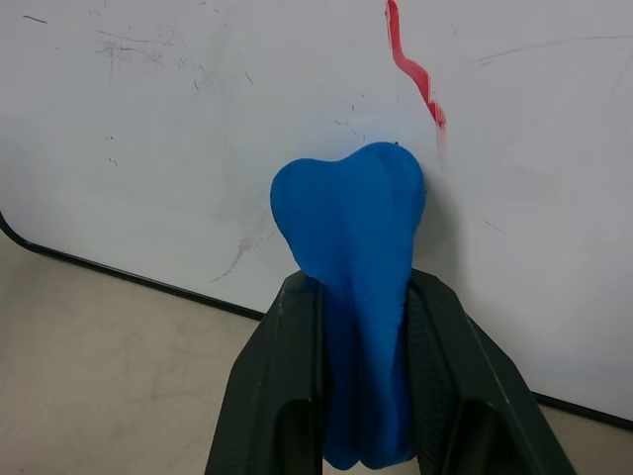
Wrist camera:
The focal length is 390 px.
The blue eraser located at 355,247 is how far from the camera? No need to be exact. 86 mm.
At what distance from the camera does the drawings located at 416,74 appear? No need to be exact. 86 mm.
Estimate the camera's range to pixel 332,352. No need to be exact. 82 mm.
